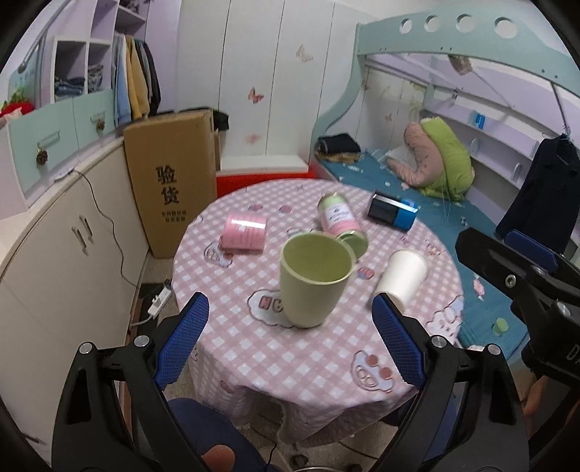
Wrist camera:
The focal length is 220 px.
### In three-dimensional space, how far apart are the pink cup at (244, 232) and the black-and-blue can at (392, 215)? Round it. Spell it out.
Thirty-two centimetres.

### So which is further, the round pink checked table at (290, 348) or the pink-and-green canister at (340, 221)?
The pink-and-green canister.

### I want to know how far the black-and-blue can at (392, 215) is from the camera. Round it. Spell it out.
Forty-six centimetres.

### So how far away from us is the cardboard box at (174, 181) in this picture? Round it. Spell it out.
One hundred one centimetres.

